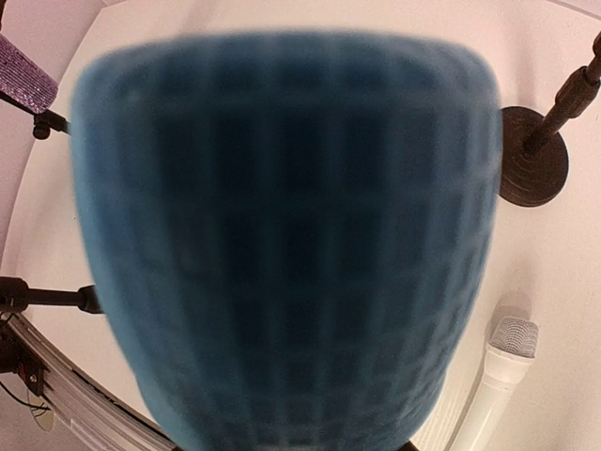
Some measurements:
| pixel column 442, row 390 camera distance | 26.2 centimetres |
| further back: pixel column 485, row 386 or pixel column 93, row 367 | pixel column 93, row 367 |
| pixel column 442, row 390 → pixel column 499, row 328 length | 8.1 centimetres |
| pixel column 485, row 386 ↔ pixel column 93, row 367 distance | 49.4 centimetres |
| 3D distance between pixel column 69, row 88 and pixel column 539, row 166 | 80.4 centimetres |
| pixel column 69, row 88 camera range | 52.8 centimetres |
